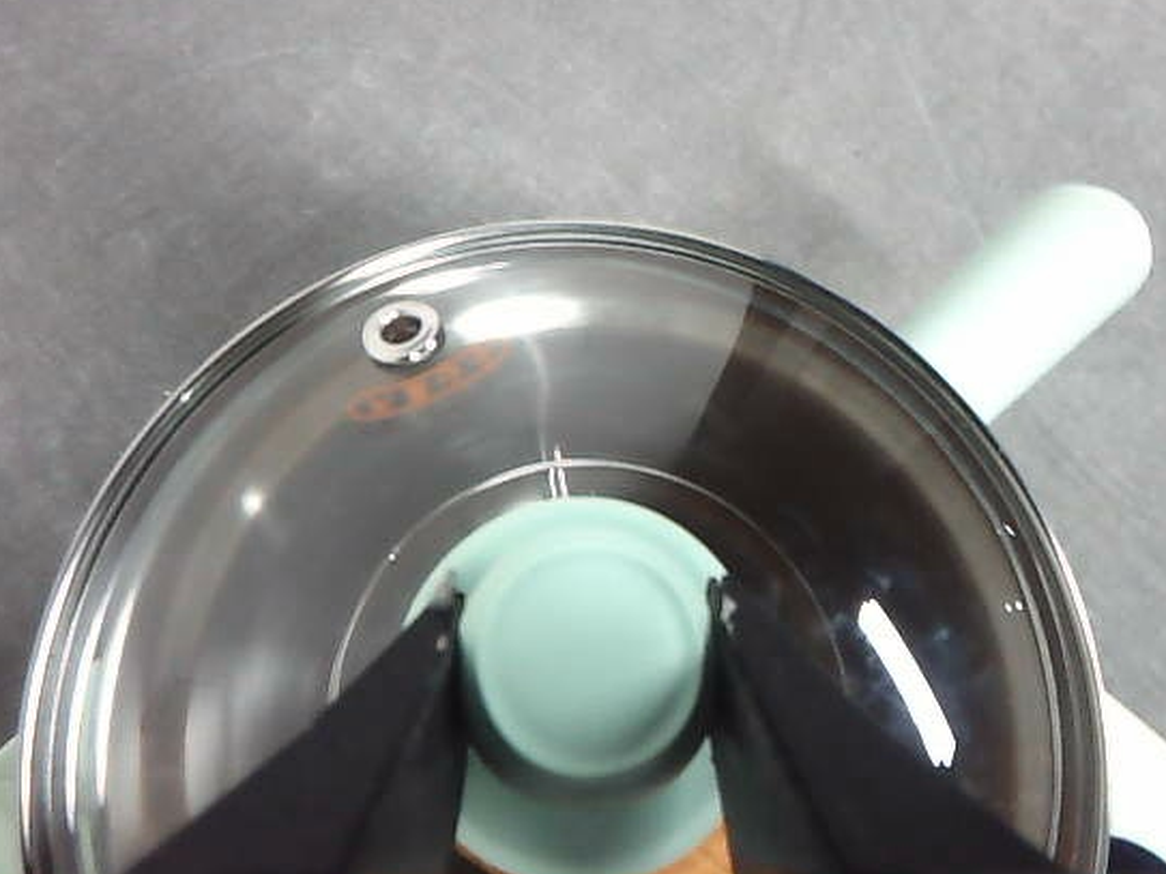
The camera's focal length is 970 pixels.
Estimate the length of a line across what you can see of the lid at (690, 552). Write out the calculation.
True size ≈ 16.1 cm
Endpoints: (70, 556), (1056, 551)
Apparent size = √((1056 - 70)² + (556 - 551)²) = 986 px
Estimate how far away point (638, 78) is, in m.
0.374
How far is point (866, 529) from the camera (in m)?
0.179
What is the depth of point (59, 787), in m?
0.145
